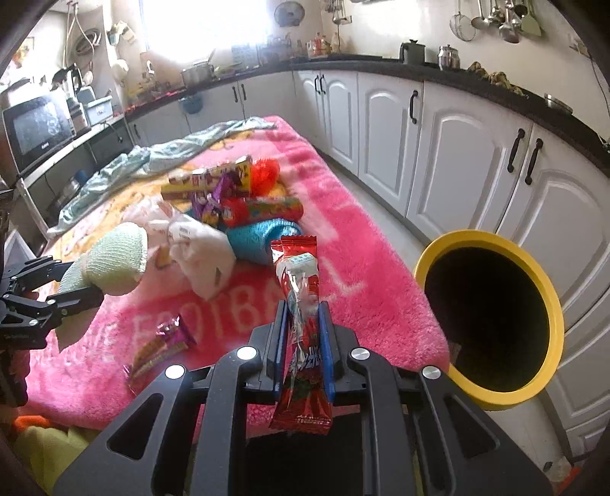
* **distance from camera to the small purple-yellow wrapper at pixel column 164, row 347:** 16.7 centimeters
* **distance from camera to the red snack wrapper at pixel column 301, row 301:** 10.9 centimeters
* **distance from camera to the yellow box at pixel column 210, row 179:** 25.9 centimeters
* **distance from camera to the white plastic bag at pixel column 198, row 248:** 19.1 centimeters
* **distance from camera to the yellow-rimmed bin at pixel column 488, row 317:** 33.4 centimeters
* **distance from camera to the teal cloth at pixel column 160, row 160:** 48.0 centimeters
